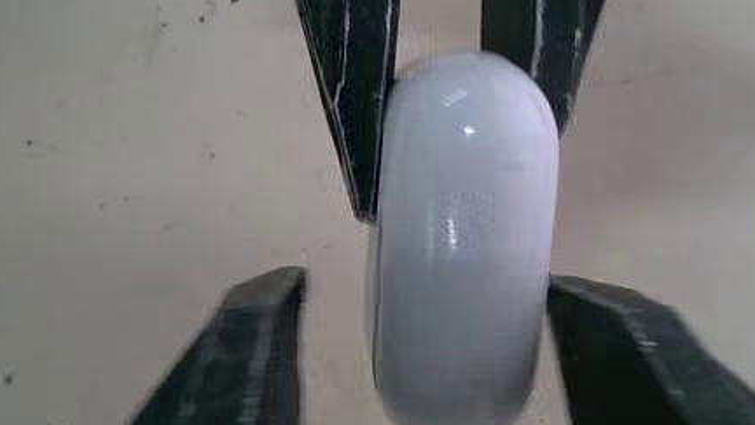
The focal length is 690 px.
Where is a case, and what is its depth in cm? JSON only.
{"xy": [464, 238], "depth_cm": 8.2}
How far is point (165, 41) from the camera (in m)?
0.162
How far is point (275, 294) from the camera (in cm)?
8.3
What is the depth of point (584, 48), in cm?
9.6
